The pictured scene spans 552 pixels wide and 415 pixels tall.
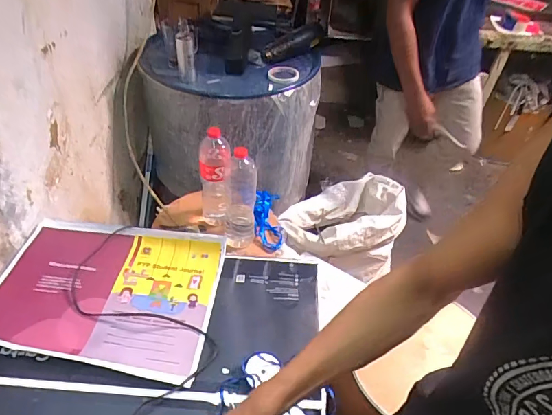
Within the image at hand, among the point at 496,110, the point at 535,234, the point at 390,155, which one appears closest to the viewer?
the point at 535,234

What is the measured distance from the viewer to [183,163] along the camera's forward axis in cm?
130.6

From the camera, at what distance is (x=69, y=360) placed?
24.91 inches

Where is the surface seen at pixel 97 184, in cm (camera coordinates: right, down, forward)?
(-51.2, -6.6, 113.4)

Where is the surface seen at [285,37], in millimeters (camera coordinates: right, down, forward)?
(33, -568, 1321)

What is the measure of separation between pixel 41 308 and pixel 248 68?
0.895 meters

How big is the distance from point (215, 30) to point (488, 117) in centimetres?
204.2

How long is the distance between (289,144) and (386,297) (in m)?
0.890

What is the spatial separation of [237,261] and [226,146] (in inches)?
14.22

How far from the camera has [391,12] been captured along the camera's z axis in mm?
1660

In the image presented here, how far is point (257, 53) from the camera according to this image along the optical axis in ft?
4.208

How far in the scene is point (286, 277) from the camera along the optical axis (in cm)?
79.1

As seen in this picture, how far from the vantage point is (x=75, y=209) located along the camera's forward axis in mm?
1002

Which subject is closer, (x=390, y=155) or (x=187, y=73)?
(x=187, y=73)

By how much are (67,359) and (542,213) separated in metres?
0.674

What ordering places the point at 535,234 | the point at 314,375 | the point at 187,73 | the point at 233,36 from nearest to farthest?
the point at 535,234 < the point at 314,375 < the point at 187,73 < the point at 233,36

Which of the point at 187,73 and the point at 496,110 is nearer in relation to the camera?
the point at 187,73

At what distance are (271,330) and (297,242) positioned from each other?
0.593 m

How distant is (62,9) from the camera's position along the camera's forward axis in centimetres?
93.2

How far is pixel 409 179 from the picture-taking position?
2027 mm

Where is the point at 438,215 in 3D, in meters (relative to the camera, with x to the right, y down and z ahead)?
(0.931, 0.045, 2.266)

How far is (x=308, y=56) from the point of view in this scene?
1.394 m

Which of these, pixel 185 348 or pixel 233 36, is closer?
pixel 185 348
